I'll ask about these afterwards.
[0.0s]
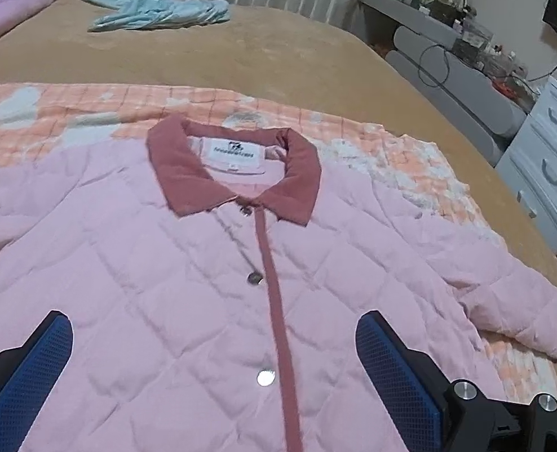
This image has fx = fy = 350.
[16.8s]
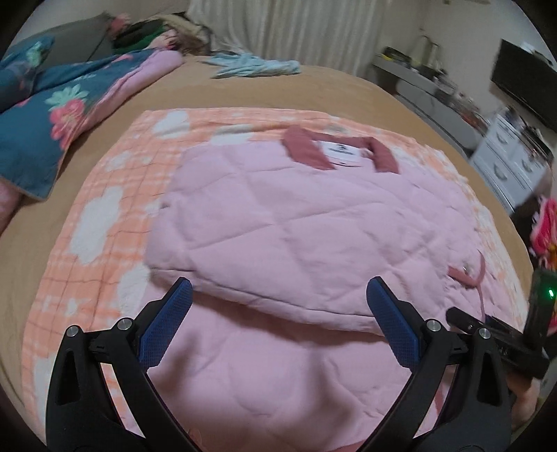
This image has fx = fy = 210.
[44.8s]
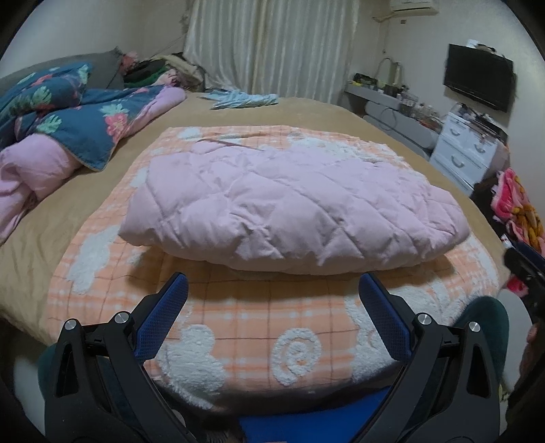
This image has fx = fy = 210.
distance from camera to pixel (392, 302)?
7.8 cm
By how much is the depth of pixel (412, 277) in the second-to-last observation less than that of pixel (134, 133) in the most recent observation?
55.6 cm
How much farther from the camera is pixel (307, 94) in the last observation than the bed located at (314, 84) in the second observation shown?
173.9 cm
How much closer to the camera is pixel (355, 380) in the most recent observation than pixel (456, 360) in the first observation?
11.1 cm
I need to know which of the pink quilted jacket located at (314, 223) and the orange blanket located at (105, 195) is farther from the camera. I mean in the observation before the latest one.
the orange blanket
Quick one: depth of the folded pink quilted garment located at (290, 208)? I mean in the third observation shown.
24.5 cm
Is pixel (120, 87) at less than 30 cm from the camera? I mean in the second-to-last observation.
no
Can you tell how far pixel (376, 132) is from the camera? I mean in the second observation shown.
50.9 cm
